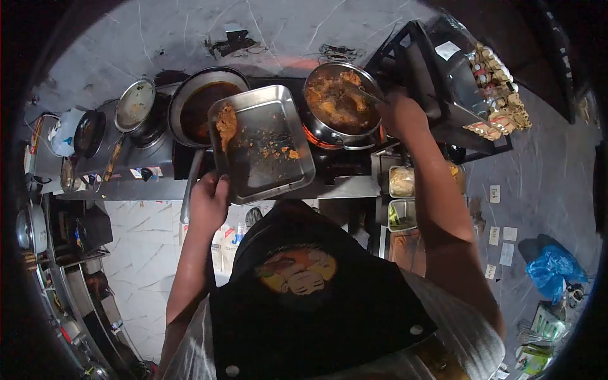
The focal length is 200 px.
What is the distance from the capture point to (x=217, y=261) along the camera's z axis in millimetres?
1254

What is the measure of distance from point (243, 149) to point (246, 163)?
38 mm

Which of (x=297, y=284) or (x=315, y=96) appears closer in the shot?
(x=297, y=284)

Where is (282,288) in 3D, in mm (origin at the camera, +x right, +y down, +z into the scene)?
(-39, 131, 230)

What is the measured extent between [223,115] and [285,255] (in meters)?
0.332

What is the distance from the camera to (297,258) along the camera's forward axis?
28.9cm

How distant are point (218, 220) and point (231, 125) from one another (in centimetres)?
21.2

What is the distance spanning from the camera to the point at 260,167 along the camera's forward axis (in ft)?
1.448

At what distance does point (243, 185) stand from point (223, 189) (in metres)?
0.079

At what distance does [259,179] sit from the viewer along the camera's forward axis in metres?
0.437

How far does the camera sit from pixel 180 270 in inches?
12.19

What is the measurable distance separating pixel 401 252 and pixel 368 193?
31.1 centimetres

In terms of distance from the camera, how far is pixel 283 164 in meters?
0.449

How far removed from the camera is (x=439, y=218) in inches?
12.46

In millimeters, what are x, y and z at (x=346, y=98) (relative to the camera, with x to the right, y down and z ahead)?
(116, -303, 593)

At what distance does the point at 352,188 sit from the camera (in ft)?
2.525

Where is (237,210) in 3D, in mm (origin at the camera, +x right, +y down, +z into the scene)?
(-548, 158, 1356)

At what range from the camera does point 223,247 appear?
4.336ft

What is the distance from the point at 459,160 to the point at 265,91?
0.859 metres
